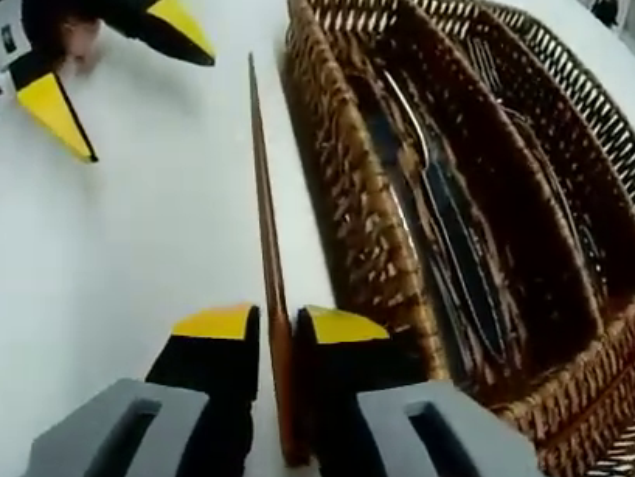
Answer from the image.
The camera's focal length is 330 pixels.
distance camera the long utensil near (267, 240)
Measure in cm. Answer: 14.2 centimetres
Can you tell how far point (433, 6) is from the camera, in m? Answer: 0.200 metres
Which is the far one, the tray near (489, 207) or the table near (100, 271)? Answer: the tray
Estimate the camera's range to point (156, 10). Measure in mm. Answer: 123 millimetres
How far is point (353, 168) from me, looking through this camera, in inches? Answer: 4.7 inches
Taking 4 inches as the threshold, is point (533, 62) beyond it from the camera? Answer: yes
